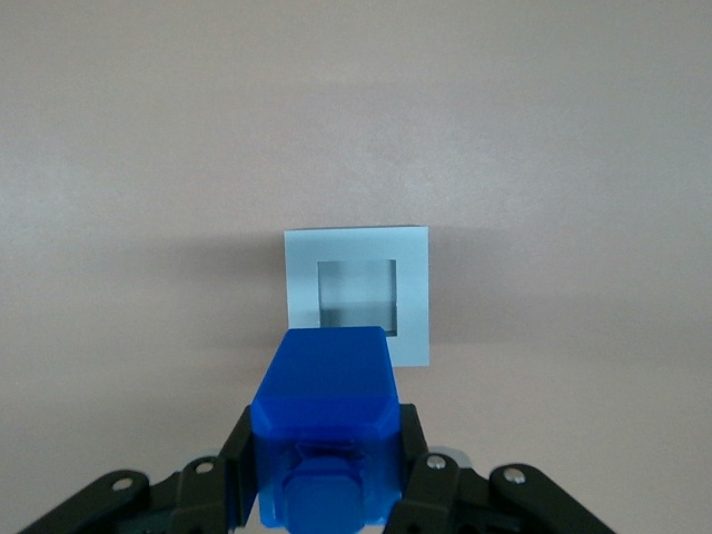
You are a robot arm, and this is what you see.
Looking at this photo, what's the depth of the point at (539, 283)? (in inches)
13.8
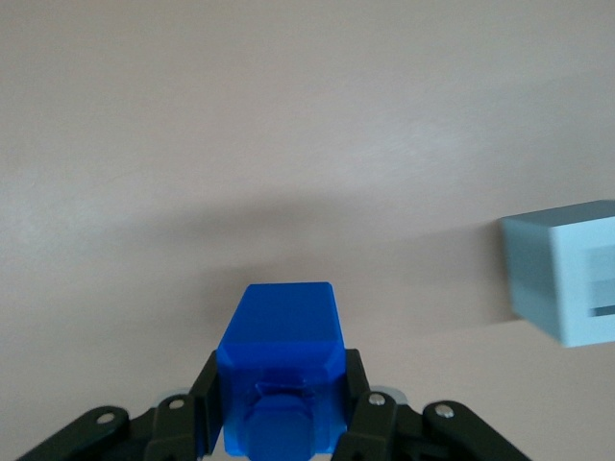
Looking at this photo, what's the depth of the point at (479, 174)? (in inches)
13.1
